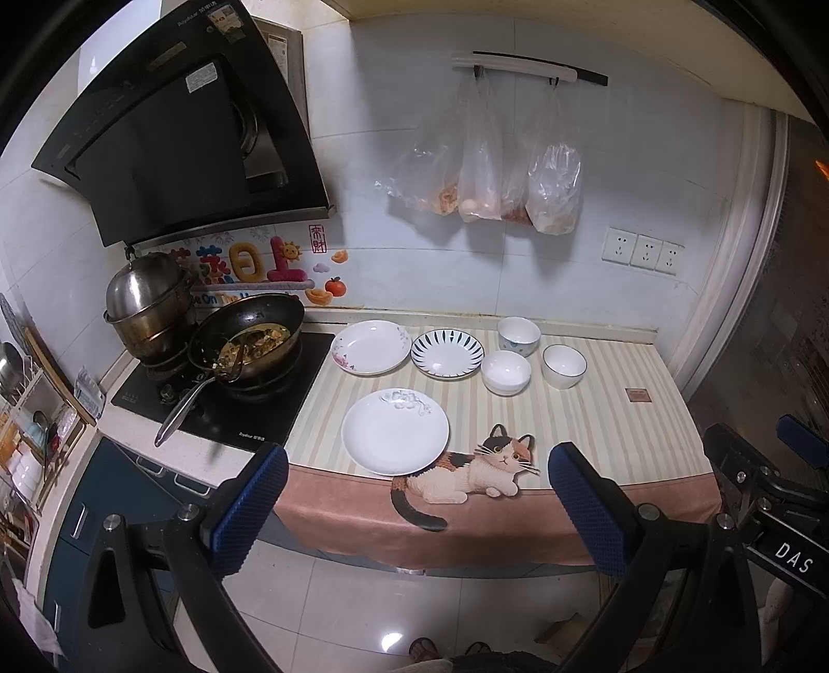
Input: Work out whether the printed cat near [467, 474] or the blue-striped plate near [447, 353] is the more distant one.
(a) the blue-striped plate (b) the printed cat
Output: (a)
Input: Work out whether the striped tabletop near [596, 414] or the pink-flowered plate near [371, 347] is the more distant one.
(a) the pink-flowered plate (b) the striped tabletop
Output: (a)
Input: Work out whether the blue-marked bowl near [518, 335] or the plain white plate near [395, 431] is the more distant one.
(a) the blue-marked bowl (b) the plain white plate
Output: (a)
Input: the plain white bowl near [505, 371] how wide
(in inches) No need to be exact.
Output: 5 in
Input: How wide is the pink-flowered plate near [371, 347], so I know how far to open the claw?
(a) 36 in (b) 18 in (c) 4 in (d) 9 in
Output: (d)
